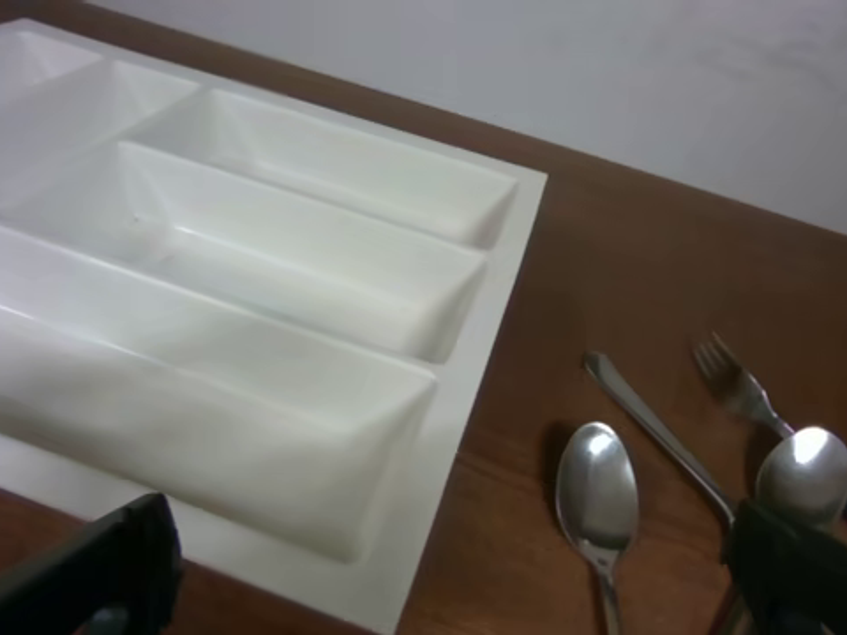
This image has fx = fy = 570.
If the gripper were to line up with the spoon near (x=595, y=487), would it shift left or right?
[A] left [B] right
B
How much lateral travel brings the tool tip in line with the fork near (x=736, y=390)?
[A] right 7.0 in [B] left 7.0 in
A
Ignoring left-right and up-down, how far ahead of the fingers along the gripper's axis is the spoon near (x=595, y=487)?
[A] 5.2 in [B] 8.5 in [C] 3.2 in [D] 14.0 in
A
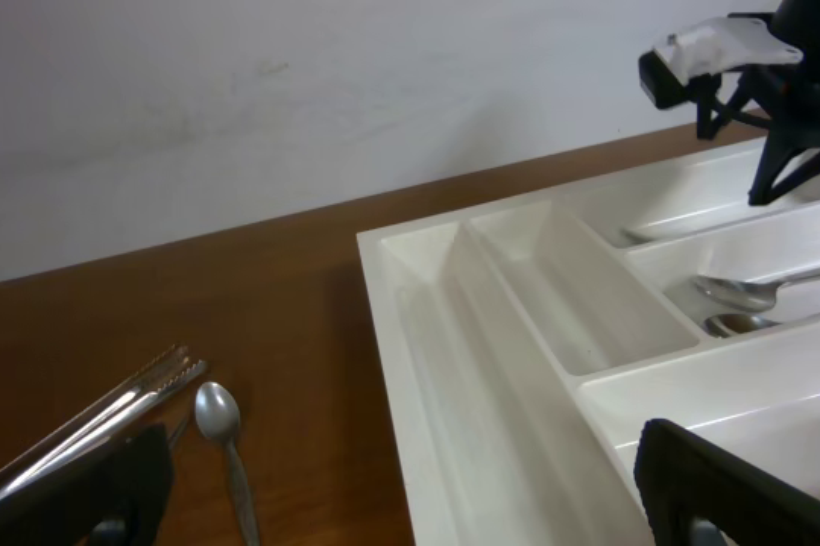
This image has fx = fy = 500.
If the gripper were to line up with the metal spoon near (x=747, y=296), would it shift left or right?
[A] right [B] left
A
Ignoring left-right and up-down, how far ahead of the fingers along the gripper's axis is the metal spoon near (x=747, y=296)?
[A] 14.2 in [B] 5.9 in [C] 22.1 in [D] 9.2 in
D
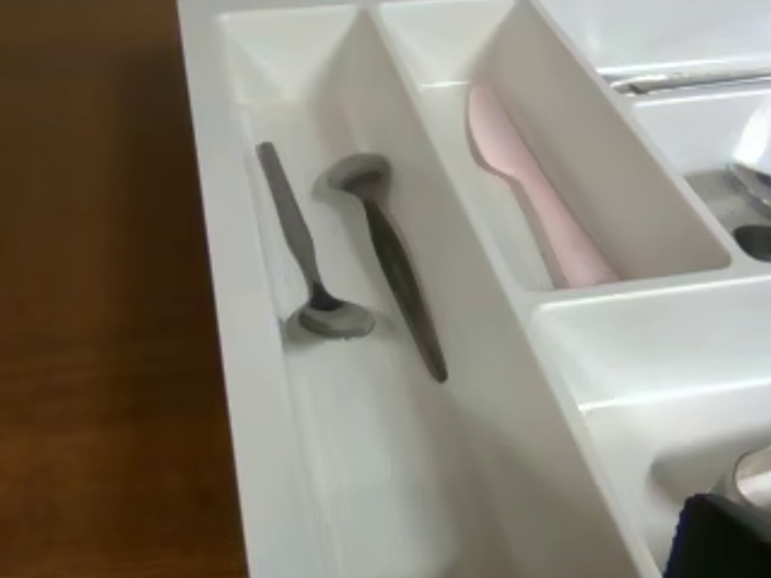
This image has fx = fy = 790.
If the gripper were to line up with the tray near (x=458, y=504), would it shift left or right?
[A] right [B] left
A
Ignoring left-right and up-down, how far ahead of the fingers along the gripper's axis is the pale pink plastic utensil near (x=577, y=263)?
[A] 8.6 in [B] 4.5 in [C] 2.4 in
A
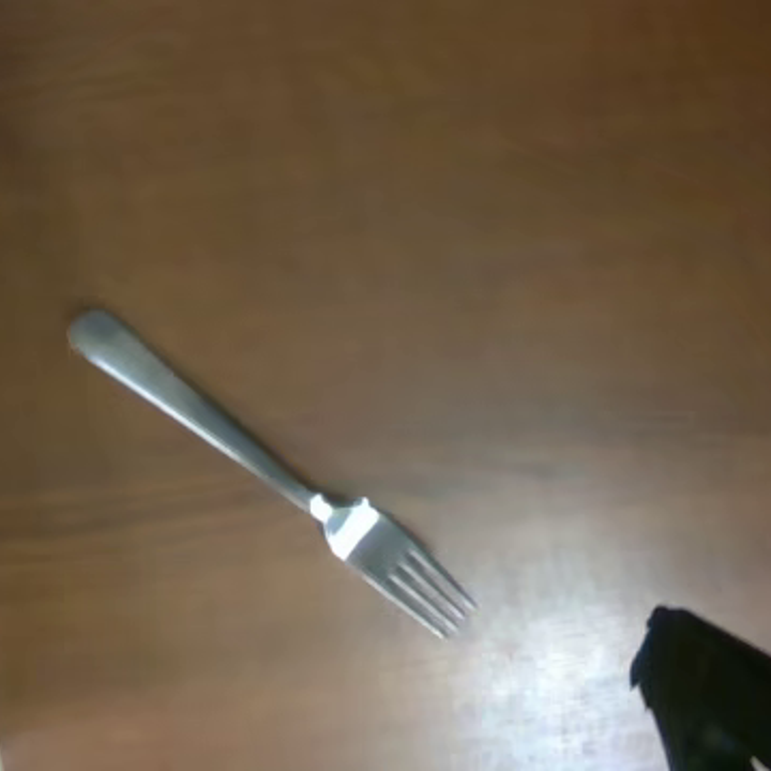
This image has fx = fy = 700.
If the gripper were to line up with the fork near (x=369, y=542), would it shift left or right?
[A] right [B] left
A
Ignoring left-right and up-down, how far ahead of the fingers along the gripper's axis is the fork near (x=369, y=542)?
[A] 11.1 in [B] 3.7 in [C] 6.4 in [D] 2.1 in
C
